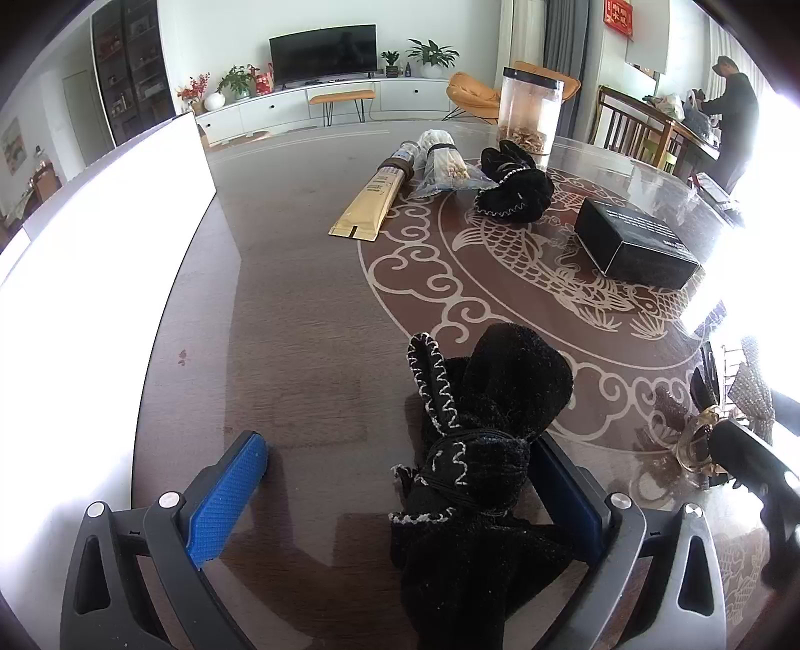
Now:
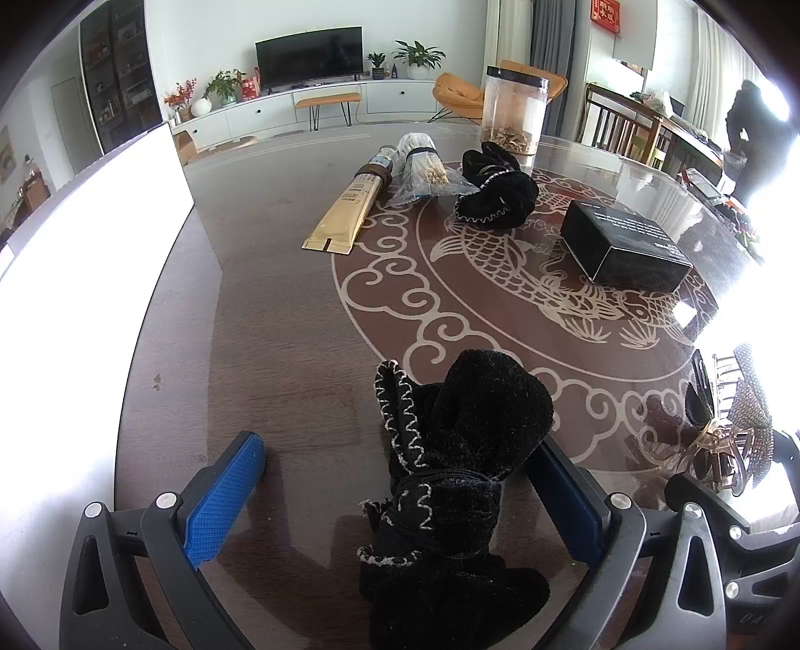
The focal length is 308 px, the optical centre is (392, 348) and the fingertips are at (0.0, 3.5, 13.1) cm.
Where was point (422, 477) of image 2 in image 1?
[456, 437]
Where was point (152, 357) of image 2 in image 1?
[177, 334]
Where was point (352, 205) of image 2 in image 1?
[377, 196]
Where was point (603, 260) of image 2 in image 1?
[614, 254]
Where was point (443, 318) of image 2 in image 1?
[466, 302]
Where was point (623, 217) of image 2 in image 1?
[634, 216]
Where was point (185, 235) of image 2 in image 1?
[208, 220]
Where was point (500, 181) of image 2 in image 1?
[518, 178]
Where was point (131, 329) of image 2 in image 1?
[154, 310]
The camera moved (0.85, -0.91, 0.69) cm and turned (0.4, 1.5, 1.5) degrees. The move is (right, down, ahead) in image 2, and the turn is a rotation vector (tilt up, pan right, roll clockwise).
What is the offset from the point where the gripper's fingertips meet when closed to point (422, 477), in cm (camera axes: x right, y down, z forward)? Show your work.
Match in image 1: (456, 437)
Lens distortion: too large to triangulate
Depth ~ 7.6 cm
Right of the camera ~ 0.8 cm
Down from the camera ~ 3.4 cm
From the fingertips = (right, down, depth) - fingertips = (0.8, 3.4, 7.6) - (0.0, 3.5, 13.1) = (0.8, -0.1, -5.5) cm
Between the fingers? no
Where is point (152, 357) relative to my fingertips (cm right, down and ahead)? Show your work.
Match in image 1: (177, 334)
Lens distortion: too large to triangulate
Depth ~ 13.8 cm
Right of the camera ~ -13.9 cm
Down from the camera ~ 0.5 cm
From the fingertips = (right, down, depth) - fingertips = (-13.9, 0.5, 13.8) - (0.0, 3.5, 13.1) = (-13.9, -3.0, 0.7) cm
Between the fingers? no
